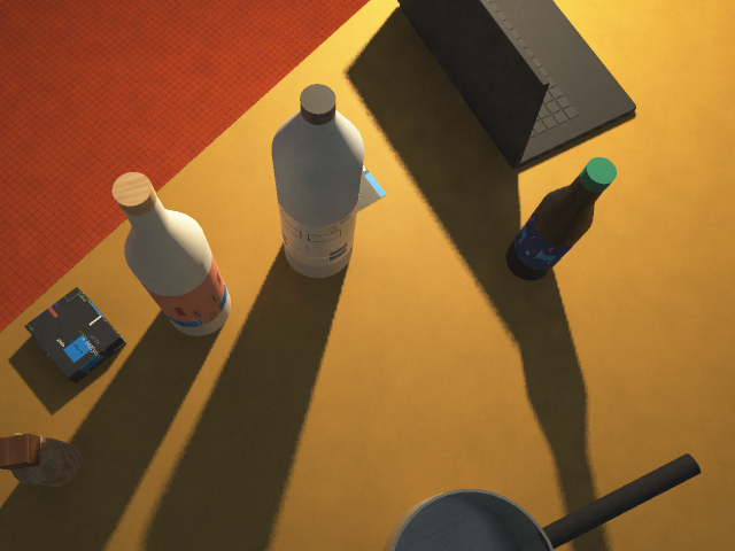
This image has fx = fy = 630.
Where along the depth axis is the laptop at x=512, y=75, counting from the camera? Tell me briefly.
Maybe 73.0 cm.
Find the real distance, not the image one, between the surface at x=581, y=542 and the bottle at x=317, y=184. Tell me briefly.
49.8 cm
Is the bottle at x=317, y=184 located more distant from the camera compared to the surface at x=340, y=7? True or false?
False.
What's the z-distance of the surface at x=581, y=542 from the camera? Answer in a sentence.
It's 71.1 cm away.
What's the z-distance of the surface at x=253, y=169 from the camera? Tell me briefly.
Close to 84.8 cm.
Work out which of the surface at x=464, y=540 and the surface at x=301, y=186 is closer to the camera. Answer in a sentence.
The surface at x=301, y=186 is closer.
